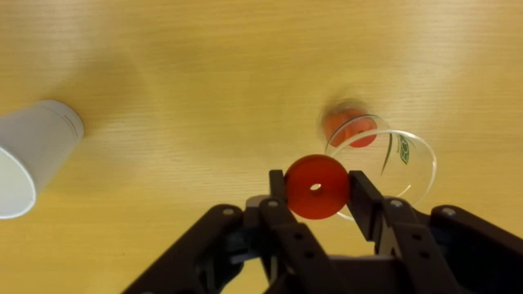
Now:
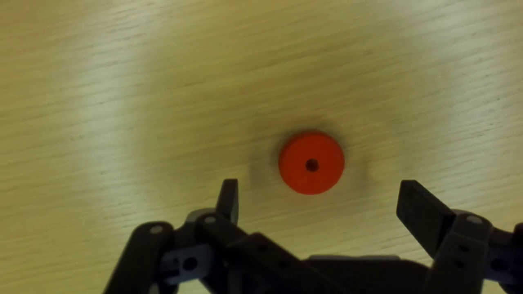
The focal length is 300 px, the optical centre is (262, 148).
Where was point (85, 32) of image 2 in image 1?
out of view
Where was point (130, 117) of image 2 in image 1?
out of view
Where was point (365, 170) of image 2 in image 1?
out of view
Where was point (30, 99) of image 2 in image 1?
out of view
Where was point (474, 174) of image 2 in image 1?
out of view
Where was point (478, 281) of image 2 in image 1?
on the gripper
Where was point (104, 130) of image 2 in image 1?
out of view
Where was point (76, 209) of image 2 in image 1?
out of view
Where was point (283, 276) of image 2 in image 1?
on the gripper
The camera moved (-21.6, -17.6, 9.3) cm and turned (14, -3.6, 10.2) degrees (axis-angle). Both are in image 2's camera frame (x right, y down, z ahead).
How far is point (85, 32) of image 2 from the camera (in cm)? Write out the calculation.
In image 1: out of view, so can't triangulate
Depth ≈ 15.6 cm
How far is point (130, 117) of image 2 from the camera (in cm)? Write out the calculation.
In image 1: out of view, so can't triangulate
Depth ≈ 16.9 cm
